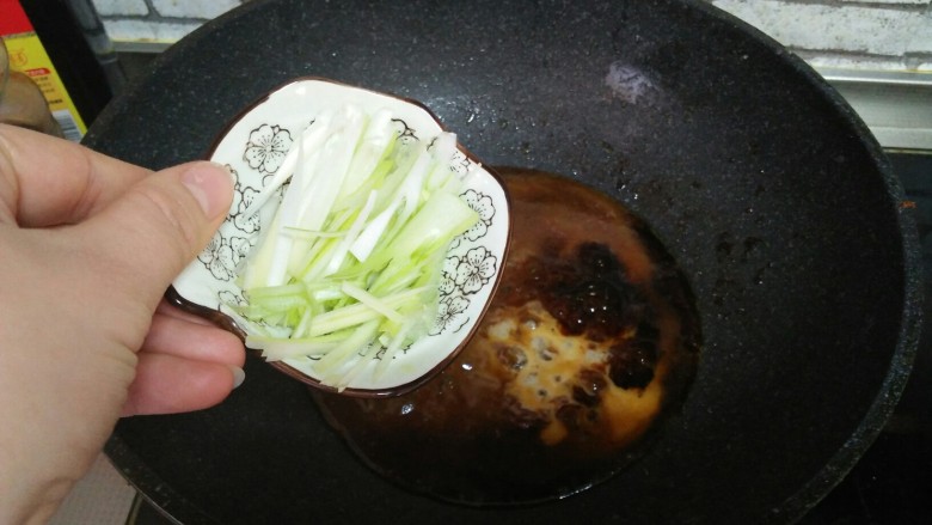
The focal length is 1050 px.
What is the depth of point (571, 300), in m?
0.333
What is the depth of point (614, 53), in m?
0.357
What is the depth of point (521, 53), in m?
0.364
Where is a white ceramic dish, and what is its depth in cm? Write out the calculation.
Position in the image: (243, 233)
Opposite edges: (209, 157), (489, 300)
Size in pixels = sqrt((489 - 209)^2 + (300 - 157)^2) = 314 px
Actual size ≈ 9.3 cm
Distance = focal length * actual size / size in pixels = 1050 * 9.3 / 314 = 31.1 cm
